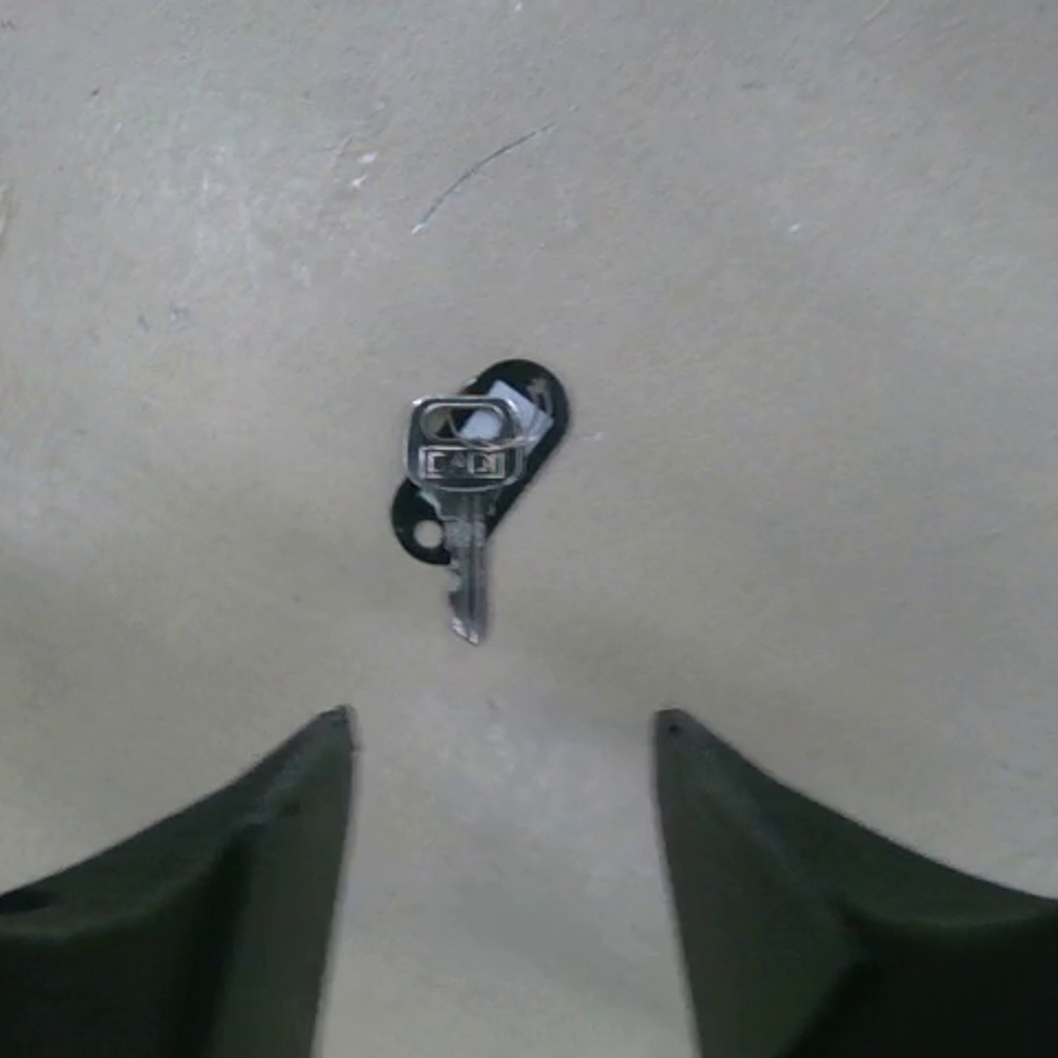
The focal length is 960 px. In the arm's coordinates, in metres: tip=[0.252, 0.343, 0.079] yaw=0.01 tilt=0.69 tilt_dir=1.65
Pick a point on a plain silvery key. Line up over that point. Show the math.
Plain silvery key: at (463, 452)
Where the gripper would land: (523, 625)
Offset right in the picture ≈ -0.013 m
Offset up in the picture ≈ 0.038 m
Picture right, in the arm's axes = (cos(yaw), sin(yaw)) = (cos(0.01), sin(0.01)) = (1.000, 0.010)
Picture up, in the arm's axes = (-sin(yaw), cos(yaw)) = (-0.010, 1.000)
Move = offset right * picture right + offset up * picture up = -0.013 * (1.000, 0.010) + 0.038 * (-0.010, 1.000) = (-0.013, 0.038) m
New position = tip + move = (0.252, 0.343) + (-0.013, 0.038) = (0.239, 0.381) m
Length of the move = sqrt((-0.013)^2 + 0.038^2) = 0.040 m
Lined up before moving (within 0.02 m)? 0.040 >= 0.02, so no
